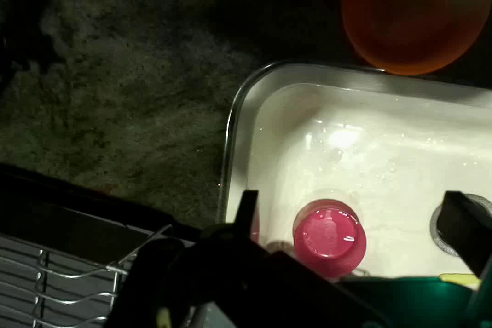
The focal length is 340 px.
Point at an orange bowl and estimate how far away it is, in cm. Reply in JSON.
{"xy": [410, 35], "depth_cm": 32.3}
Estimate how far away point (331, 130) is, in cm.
40.0
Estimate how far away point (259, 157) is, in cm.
39.7
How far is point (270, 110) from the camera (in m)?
0.380
